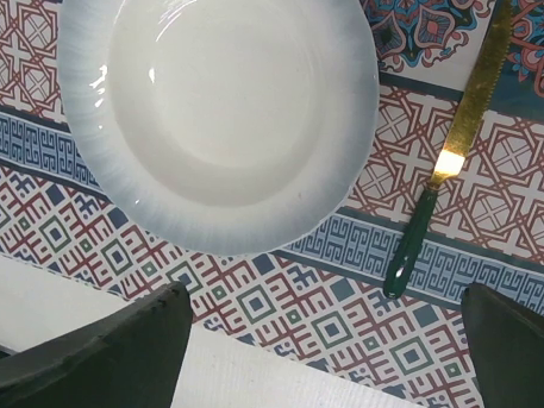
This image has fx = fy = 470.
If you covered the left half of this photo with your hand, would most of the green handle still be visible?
Yes

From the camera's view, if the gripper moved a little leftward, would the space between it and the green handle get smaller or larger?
Larger

